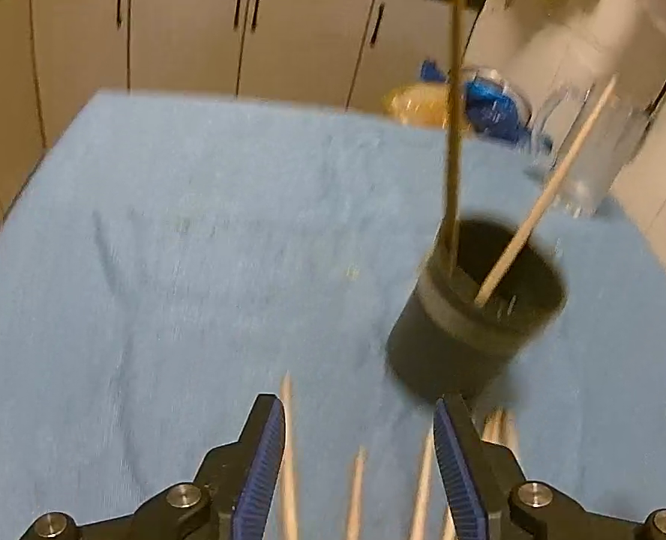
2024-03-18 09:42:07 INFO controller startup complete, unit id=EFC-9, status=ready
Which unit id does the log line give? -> EFC-9
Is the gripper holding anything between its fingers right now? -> No, it looks empty
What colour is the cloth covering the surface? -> Light blue
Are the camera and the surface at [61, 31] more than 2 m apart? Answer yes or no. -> no
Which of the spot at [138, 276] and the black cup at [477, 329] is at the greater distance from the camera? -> the spot at [138, 276]
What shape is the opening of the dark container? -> Round
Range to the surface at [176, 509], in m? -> approximately 0.072 m
